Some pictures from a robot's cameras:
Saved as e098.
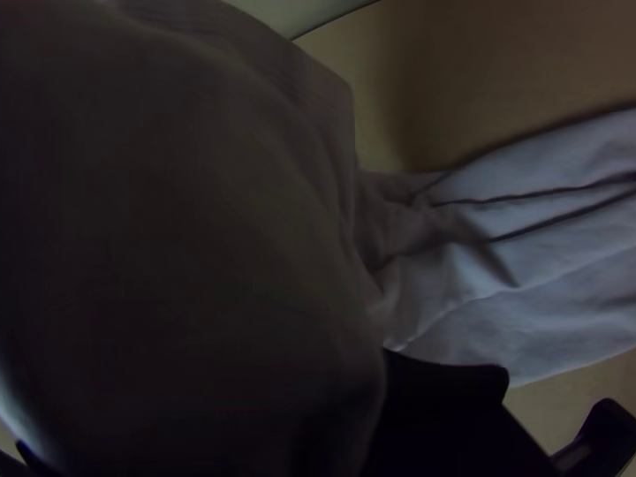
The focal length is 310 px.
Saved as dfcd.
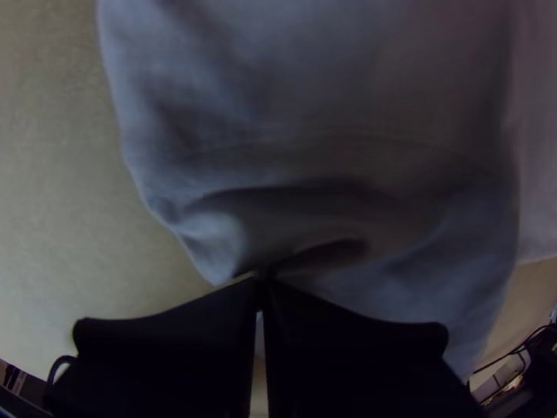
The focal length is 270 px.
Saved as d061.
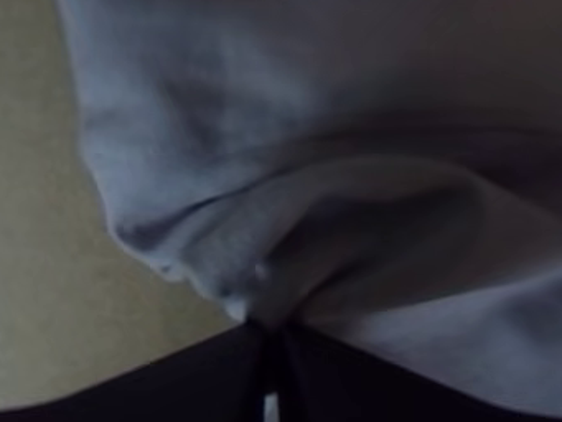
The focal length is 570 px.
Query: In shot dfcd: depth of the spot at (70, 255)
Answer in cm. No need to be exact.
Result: I'd estimate 10 cm.
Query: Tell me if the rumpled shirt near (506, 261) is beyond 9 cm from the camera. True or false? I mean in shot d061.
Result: True
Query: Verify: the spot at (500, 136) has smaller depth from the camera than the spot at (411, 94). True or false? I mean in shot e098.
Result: True
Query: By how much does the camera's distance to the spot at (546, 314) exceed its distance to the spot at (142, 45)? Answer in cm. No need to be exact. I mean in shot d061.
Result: The spot at (546, 314) is farther by 4 cm.
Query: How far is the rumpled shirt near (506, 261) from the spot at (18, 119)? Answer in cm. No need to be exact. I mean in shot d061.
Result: That's roughly 12 cm.
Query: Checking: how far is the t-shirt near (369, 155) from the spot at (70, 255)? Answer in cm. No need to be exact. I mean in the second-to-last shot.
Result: Looks like 14 cm.
